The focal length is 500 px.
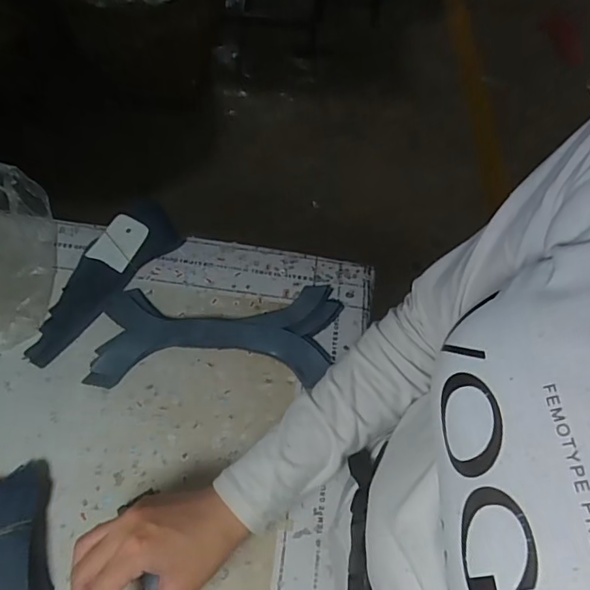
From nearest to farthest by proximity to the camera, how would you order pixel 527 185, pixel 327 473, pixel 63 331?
1. pixel 527 185
2. pixel 327 473
3. pixel 63 331

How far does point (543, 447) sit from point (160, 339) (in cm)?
41.7

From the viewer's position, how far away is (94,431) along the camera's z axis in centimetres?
48.8

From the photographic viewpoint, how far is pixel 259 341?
20.85 inches

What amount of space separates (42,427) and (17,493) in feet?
0.25

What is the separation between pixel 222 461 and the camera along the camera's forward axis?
476mm

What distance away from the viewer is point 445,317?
35.5 centimetres

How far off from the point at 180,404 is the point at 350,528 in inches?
8.65

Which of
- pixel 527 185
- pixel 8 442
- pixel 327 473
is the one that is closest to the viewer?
pixel 527 185

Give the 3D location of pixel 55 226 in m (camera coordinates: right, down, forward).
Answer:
(-0.294, -0.083, 0.606)

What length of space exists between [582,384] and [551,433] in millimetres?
22

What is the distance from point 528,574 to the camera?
179 millimetres

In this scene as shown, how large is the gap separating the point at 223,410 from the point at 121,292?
0.599 feet

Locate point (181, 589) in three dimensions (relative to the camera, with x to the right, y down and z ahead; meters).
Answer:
(-0.075, 0.194, 0.327)

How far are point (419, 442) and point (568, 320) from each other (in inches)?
6.52

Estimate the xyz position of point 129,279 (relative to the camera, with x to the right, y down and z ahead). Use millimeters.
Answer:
(-190, -18, 569)

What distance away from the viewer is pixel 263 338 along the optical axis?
20.85 inches

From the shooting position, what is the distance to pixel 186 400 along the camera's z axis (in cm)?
50.8

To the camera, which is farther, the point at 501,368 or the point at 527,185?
the point at 527,185

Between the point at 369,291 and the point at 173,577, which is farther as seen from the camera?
the point at 369,291

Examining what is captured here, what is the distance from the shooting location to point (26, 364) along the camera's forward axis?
1.705 ft

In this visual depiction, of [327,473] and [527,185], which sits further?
[327,473]

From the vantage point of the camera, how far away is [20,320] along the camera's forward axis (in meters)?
0.53
